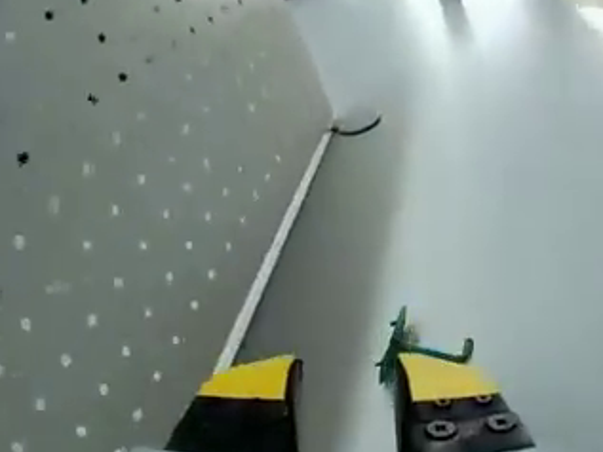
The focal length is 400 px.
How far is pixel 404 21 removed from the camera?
0.691m

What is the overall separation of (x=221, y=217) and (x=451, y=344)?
16.4 centimetres

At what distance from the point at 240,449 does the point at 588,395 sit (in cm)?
16.2

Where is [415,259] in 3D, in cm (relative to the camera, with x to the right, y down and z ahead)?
(7.4, 2.3, 25.7)

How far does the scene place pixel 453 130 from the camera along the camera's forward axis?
349 millimetres

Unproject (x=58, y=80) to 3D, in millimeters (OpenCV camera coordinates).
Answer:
(-120, -64, 160)

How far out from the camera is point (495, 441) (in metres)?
0.066

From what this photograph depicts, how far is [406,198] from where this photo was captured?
1.005 ft

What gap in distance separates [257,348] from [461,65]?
406mm

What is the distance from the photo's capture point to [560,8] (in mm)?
466

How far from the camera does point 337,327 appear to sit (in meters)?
0.244

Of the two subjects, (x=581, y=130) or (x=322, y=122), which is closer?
(x=581, y=130)

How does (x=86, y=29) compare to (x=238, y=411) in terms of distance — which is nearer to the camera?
(x=238, y=411)

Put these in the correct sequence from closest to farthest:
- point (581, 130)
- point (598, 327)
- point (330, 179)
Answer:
point (598, 327), point (581, 130), point (330, 179)

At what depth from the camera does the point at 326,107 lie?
441 mm

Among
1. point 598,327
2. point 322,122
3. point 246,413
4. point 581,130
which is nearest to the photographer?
point 246,413

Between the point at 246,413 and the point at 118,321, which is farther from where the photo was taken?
the point at 118,321

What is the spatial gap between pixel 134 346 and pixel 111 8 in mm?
183

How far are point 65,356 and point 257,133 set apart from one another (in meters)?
0.221

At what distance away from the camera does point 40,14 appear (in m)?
0.145

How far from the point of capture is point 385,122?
41.5 cm

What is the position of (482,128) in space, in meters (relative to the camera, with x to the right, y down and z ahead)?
(0.163, -0.086, 0.330)

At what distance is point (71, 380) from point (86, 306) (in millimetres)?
37
